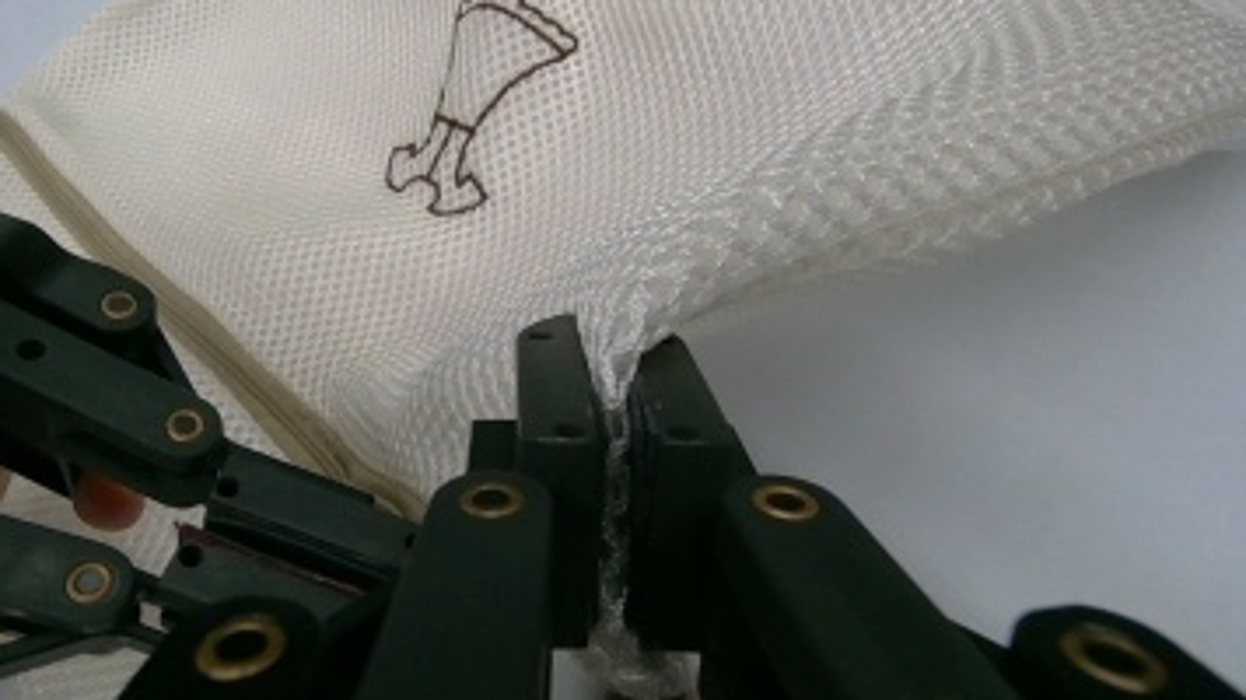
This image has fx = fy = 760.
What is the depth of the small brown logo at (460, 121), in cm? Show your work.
True size ≈ 7.3 cm
Edges: (421, 187), (531, 4)
Size in pixels = √((531 - 421)² + (187 - 4)²) = 214 px
Distance from the camera = focal length × true size / size in pixels = 760 × 7.3 / 214 = 25.9 cm
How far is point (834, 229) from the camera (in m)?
0.128
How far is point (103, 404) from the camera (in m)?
0.119
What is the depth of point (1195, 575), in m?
0.159
